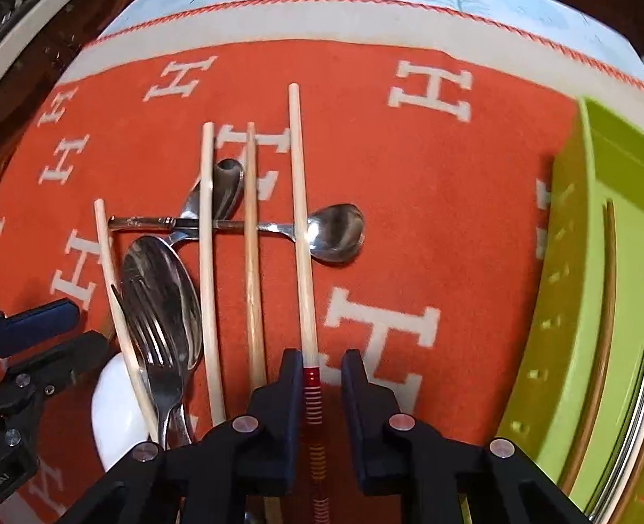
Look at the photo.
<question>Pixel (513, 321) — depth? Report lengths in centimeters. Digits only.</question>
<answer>11.8</answer>
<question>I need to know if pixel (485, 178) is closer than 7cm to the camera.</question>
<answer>no</answer>
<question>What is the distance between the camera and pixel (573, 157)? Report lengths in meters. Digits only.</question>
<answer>0.103</answer>
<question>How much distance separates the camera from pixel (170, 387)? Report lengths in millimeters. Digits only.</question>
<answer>119</answer>
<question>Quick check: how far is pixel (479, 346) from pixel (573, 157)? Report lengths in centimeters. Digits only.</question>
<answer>9.1</answer>
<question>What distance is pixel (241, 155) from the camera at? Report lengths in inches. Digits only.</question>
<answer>6.2</answer>
